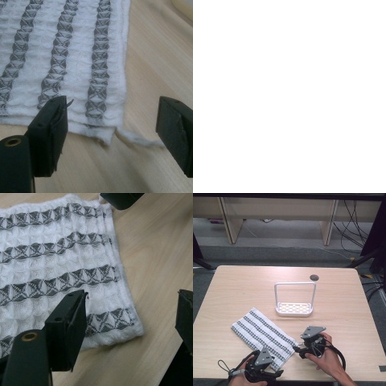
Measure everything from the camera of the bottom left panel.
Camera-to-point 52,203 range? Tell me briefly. I'd estimate 16.5 centimeters.
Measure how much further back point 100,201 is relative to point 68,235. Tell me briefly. Depth difference is 2.5 centimeters.
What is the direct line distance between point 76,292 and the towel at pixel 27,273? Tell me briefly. 5.7 centimeters
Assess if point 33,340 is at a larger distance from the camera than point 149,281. No.
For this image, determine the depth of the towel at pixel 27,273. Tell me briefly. Its depth is about 13.3 centimeters.
